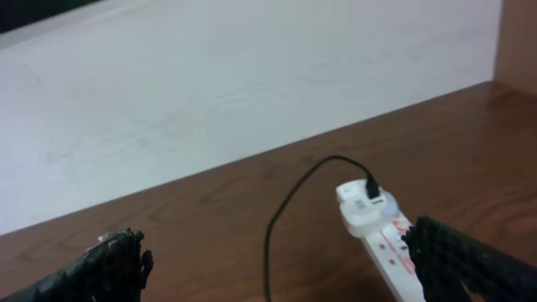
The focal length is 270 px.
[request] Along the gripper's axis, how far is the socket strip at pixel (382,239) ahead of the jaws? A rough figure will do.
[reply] 19 centimeters
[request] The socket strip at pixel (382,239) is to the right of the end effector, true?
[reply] Yes
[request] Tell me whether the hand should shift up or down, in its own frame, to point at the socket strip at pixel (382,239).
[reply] Down
